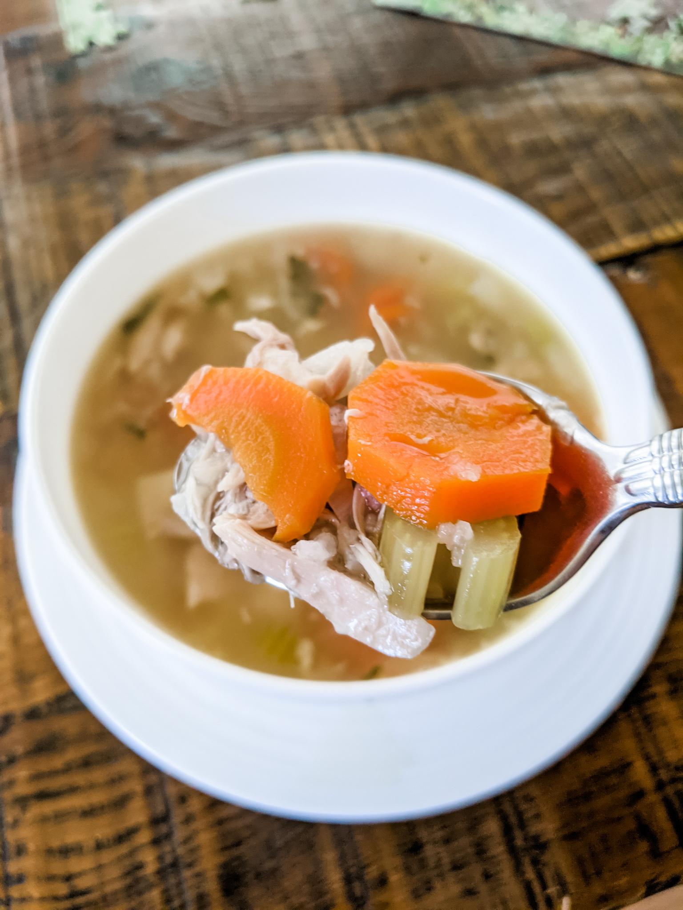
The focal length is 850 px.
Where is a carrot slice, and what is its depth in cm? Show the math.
Pixel: (445, 444)
Opposite edges: (351, 415), (547, 475)
Apparent size = √((547 − 351)² + (475 − 415)²) = 205 px
Real size ≈ 3.2 cm
Distance from the camera = focal length × real size / apparent size = 850 × 3.2 / 205 = 13.3 cm
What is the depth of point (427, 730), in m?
0.147
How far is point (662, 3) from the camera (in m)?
0.219
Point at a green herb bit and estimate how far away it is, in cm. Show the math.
Pixel: (304, 287)
Opposite edges: (294, 256), (313, 315)
Apparent size = √((313 − 294)² + (315 − 256)²) = 62 px
Real size ≈ 1.4 cm
Distance from the camera = focal length × real size / apparent size = 850 × 1.4 / 62 = 19.2 cm
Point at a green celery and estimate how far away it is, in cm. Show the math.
Pixel: (486, 573)
Opposite edges: (469, 628), (504, 518)
Apparent size = √((504 − 469)² + (628 − 518)²) = 115 px
Real size ≈ 1.8 cm
Distance from the camera = focal length × real size / apparent size = 850 × 1.8 / 115 = 13.3 cm
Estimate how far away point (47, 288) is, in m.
0.196
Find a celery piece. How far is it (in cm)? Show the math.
Pixel: (406, 563)
Opposite edges: (401, 518), (411, 619)
Apparent size = √((411 − 401)² + (619 − 518)²) = 101 px
Real size ≈ 1.6 cm
Distance from the camera = focal length × real size / apparent size = 850 × 1.6 / 101 = 13.5 cm
